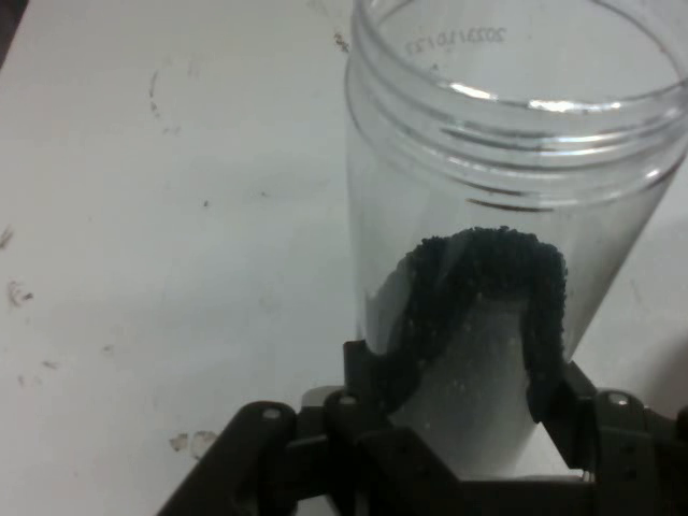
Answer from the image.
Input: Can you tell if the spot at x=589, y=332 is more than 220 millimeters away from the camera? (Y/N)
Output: Y
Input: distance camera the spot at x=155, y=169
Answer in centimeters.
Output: 35.5 centimeters or so.
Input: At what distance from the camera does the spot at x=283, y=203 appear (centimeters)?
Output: It's 33.3 centimeters away.
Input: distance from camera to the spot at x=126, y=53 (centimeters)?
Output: Somewhere near 41.4 centimeters.
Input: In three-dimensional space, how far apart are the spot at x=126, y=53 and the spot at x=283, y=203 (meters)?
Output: 0.168 meters
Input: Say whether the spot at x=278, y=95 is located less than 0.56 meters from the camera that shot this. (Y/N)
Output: Y
